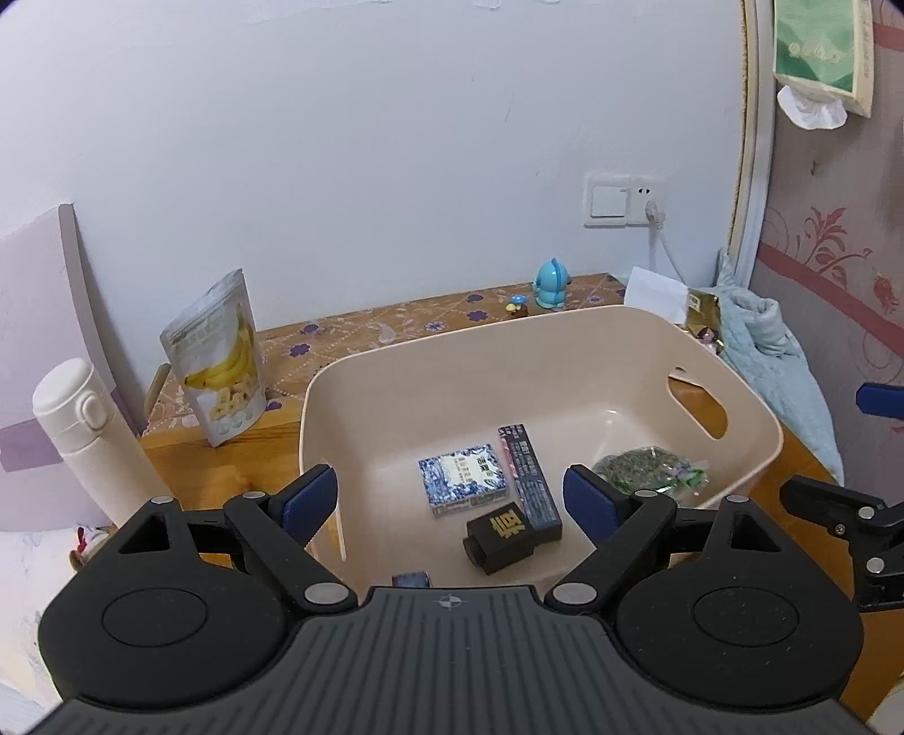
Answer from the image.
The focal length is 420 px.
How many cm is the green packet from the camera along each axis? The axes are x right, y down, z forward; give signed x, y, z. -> [14.6, 7.3, 27.6]
